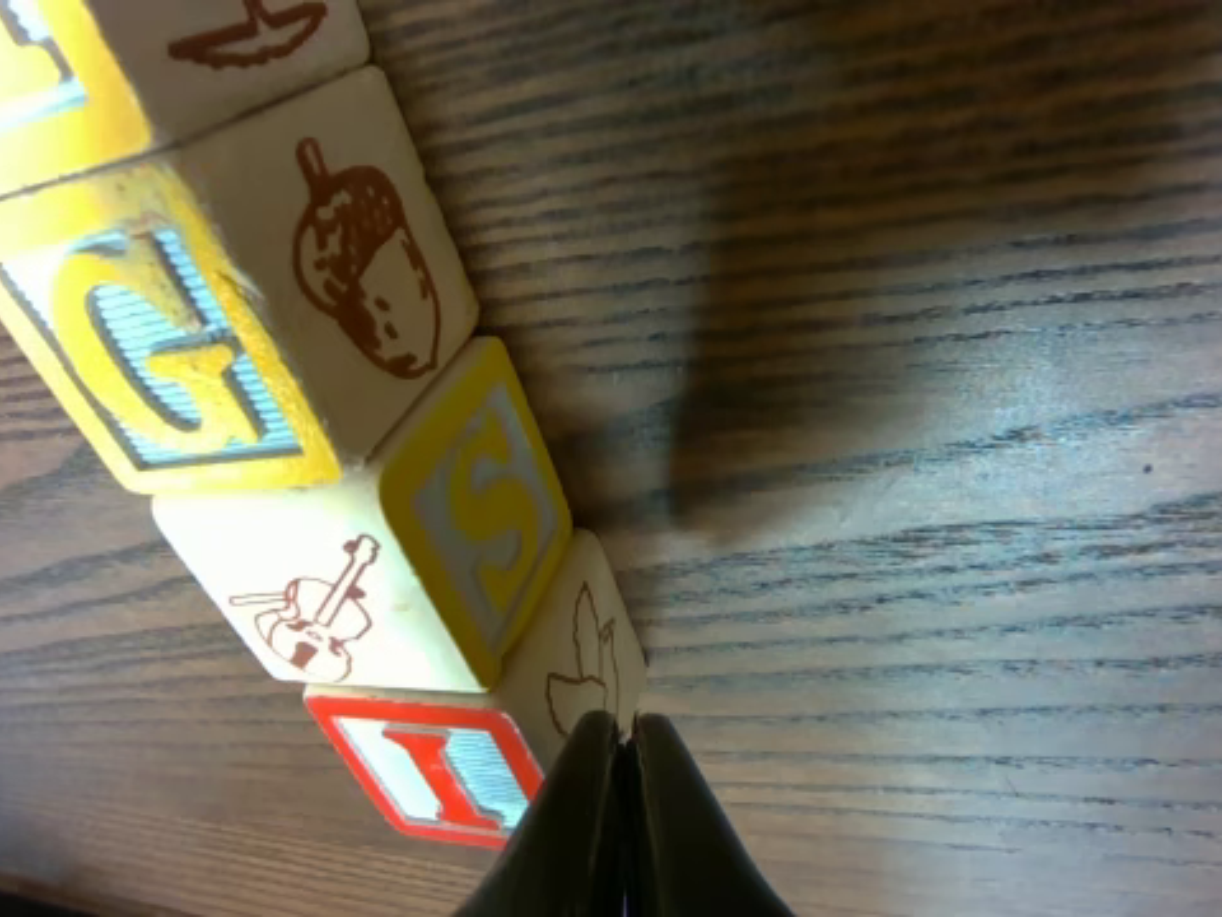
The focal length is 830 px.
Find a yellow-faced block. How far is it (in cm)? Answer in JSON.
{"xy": [225, 284], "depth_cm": 6.7}
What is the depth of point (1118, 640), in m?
0.098
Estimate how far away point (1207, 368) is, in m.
0.077
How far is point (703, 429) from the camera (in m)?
0.098
